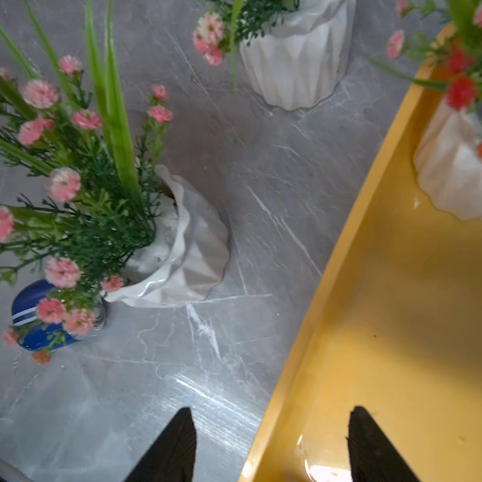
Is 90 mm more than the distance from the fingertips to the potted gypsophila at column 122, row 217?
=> nope
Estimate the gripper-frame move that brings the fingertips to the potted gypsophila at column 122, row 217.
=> left 78 mm, up 34 mm, forward 82 mm
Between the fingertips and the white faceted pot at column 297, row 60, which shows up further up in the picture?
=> the white faceted pot at column 297, row 60
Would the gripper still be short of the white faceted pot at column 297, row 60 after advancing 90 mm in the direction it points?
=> yep
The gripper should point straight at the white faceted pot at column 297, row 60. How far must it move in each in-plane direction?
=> right 17 mm, up 108 mm
